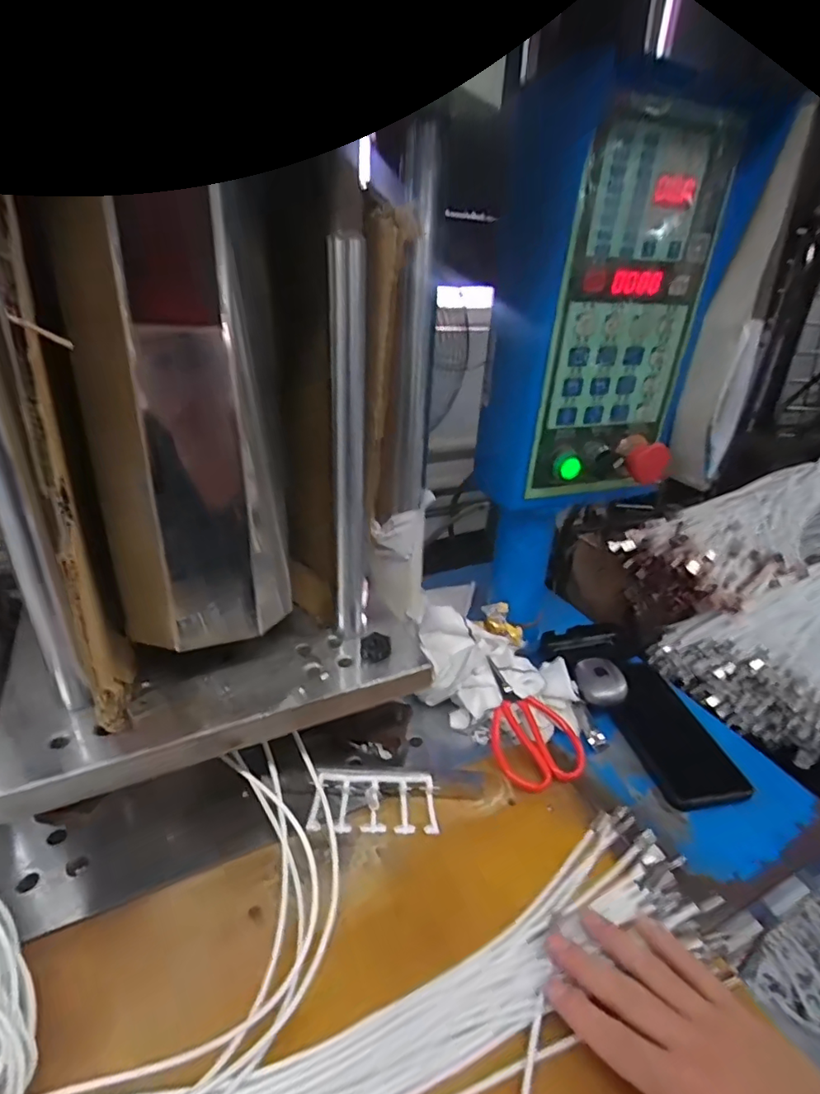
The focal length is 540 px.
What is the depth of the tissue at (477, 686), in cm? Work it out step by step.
Endpoints: (419, 697), (578, 697)
Physical size ≈ 15.8 cm
Size in pixels = 578 - 419 = 159 px
Depth = focal length · physical size / size in pixels = 540 · 15.8 / 159 = 53.7 cm
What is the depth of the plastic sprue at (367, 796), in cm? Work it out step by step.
Endpoints: (311, 802), (435, 803)
Physical size ≈ 9.8 cm
Size in pixels = √((435 - 311)² + (803 - 802)²) = 124 px
Depth = focal length · physical size / size in pixels = 540 · 9.8 / 124 = 42.7 cm
